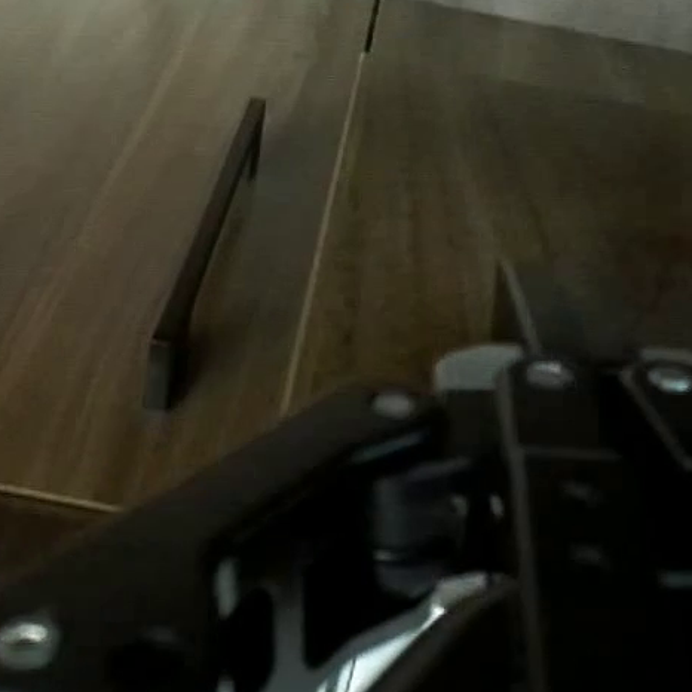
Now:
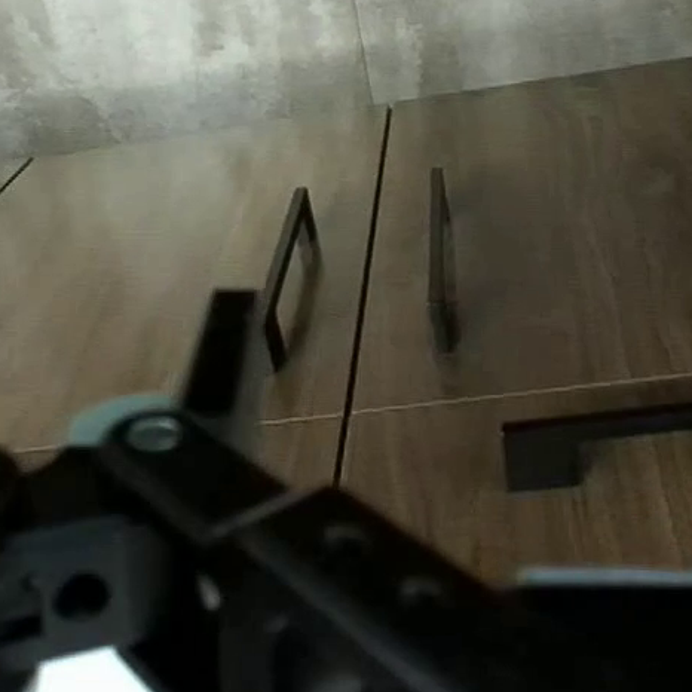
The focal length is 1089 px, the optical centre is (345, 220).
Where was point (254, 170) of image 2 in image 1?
[189, 28]
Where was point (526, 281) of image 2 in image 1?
hidden
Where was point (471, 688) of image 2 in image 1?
on the gripper
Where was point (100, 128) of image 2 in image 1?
out of view
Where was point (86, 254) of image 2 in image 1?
out of view
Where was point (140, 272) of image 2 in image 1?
out of view
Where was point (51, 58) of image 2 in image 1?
out of view
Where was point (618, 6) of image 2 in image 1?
out of view
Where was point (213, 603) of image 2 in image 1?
on the gripper
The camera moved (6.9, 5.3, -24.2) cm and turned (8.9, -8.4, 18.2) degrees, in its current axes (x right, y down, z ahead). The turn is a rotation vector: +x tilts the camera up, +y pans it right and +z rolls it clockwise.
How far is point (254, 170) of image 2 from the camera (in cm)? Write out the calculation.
Same point in image 1: (189, 28)
Lens distortion: small
Corrected for the turn = (189, 28) rotated by (-8.9, 8.4, -18.2) degrees = (324, 230)
Parallax in x = 324 - 254 = 70 px
Pixels from centre = 324 - 345 = -21 px
Depth = (focal length × move right - pixels from centre × move ahead) / parallax = (1089 × 6.9 - (-21) × (-24.2)) / 70 = (7514.1 - 508.2) / 70 = 7005.9 / 70 = 100.1 cm
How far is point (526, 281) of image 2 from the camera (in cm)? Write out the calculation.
Same point in image 1: hidden, so can't triangulate
Depth ≈ 70.0 cm
